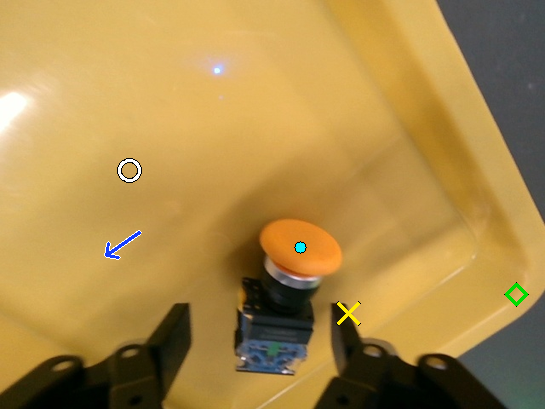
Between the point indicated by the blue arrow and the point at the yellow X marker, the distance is 12.2 centimeters.
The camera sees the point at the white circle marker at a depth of 15.0 centimeters.
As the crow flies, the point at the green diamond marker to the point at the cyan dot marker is 12.9 centimeters.
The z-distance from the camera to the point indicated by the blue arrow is 16.6 centimeters.
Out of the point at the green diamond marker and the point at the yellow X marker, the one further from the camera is the point at the green diamond marker.
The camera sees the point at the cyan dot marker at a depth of 14.6 centimeters.
